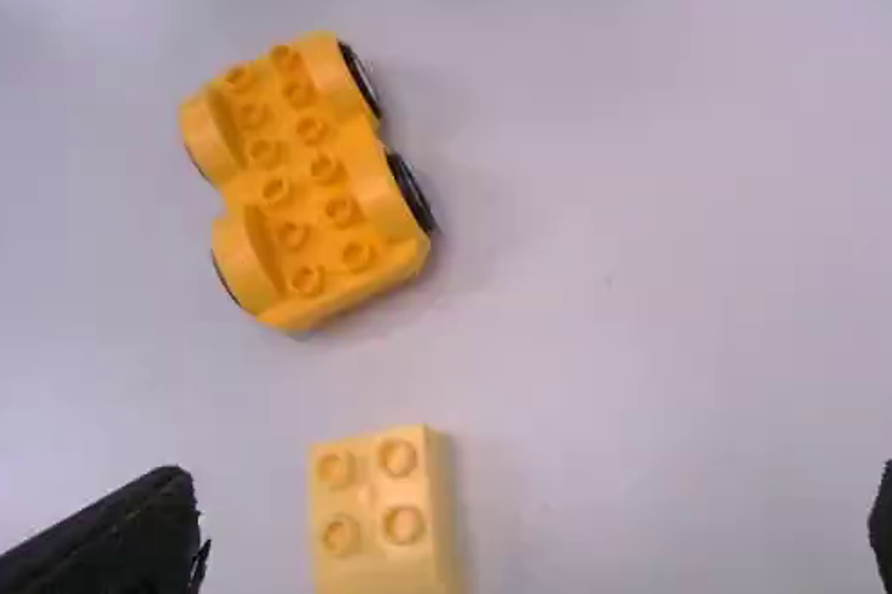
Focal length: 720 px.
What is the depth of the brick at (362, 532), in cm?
17.4
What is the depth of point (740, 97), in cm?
22.2
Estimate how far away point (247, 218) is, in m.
0.198
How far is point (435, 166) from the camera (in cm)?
23.0
